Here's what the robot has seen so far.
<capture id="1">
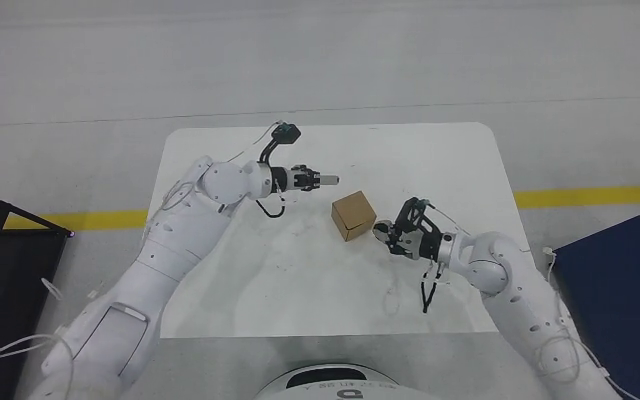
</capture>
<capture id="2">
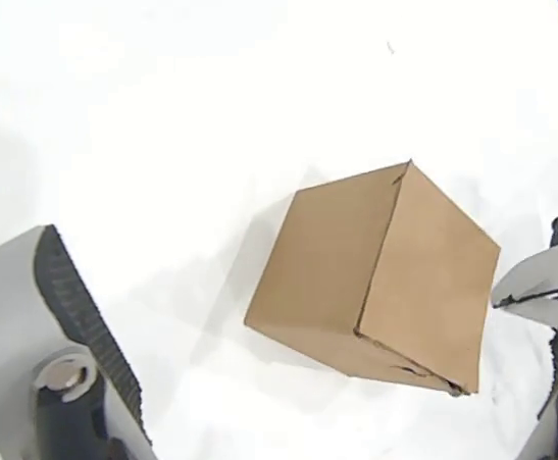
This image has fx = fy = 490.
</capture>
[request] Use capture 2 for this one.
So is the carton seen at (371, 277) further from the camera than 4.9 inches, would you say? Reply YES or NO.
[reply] YES
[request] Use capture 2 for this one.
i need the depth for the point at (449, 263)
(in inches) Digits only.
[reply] 8.5
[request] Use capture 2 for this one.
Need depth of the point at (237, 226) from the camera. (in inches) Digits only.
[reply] 9.8
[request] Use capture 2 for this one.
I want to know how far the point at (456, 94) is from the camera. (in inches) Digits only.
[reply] 14.4
